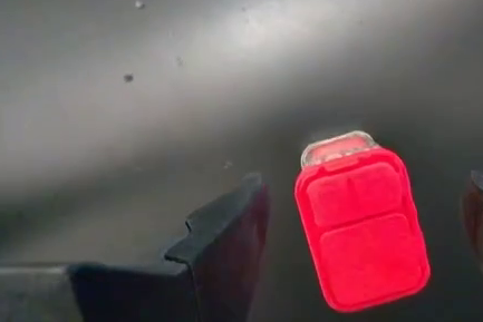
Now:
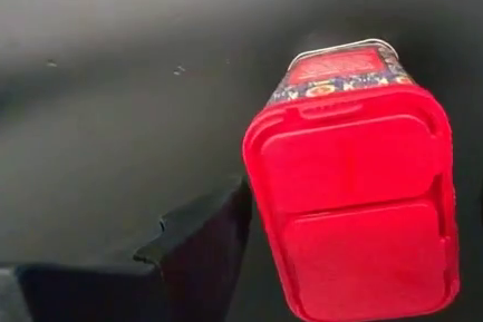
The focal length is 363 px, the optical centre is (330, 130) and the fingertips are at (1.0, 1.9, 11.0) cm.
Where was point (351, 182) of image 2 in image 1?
[357, 204]
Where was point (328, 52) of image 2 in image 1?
[329, 142]
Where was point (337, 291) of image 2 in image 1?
[354, 280]
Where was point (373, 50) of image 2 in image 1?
[357, 137]
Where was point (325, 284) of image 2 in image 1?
[345, 276]
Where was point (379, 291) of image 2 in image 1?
[379, 277]
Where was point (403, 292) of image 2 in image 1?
[394, 277]
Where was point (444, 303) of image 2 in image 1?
[421, 284]
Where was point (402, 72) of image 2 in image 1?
[376, 145]
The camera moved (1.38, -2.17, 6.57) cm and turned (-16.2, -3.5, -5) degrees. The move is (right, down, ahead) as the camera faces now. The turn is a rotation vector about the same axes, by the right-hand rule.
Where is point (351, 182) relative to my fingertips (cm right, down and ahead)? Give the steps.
In image 1: (357, 204)
Lens distortion: small
Corrected for the turn = (357, 204) rotated by (16.2, 3.5, 5) degrees = (377, 104)
Parallax in y = 104 − 182 = -78 px
Pixels from centre = 104 − 130 = -26 px
Depth = (focal length × move down − pixels from centre × move ahead) ÷ parallax = (363 × (-2.17) − (-26) × 6.57) ÷ (-78) = (-787.71 − (-170.82)) ÷ (-78) = -616.89 ÷ (-78) = 7.9 cm
Right of the camera = (x − centre x) × depth ÷ focal length = (351 − 330) × 7.9 ÷ 363 = 0.5 cm
Down from the camera = (y − centre y) × depth ÷ focal length = (182 − 130) × 7.9 ÷ 363 = 1.1 cm
Offset = (right, down, depth) − fingertips = (0.5, 1.1, 7.9) − (1.0, 1.9, 11.0) = (-0.5, -0.8, -3.1) cm
Would closing now pinch that exact spot? maybe
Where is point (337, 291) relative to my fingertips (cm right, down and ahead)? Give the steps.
In image 1: (354, 280)
Lens distortion: small
Corrected for the turn = (354, 280) rotated by (16.2, 3.5, 5) degrees = (366, 173)
Parallax in y = 173 − 291 = -118 px
Pixels from centre = 173 − 130 = 43 px
Depth = (focal length × move down − pixels from centre × move ahead) ÷ parallax = (363 × (-2.17) − 43 × 6.57) ÷ (-118) = (-787.71 − 282.51) ÷ (-118) = -1070.22 ÷ (-118) = 9.1 cm
Right of the camera = (x − centre x) × depth ÷ focal length = (337 − 330) × 9.1 ÷ 363 = 0.2 cm
Down from the camera = (y − centre y) × depth ÷ focal length = (291 − 130) × 9.1 ÷ 363 = 4.0 cm
Offset = (right, down, depth) − fingertips = (0.2, 4.0, 9.1) − (1.0, 1.9, 11.0) = (-0.8, 2.1, -1.9) cm
Would closing now pinch that exact spot? maybe
